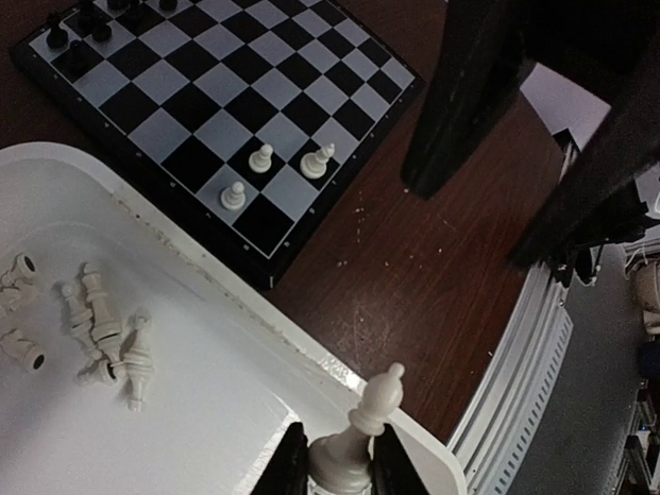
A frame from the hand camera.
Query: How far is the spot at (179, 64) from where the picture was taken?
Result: 23.0 cm
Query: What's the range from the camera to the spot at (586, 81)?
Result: 9.2 cm
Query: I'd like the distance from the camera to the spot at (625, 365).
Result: 49.3 cm
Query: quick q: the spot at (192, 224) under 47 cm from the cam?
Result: yes
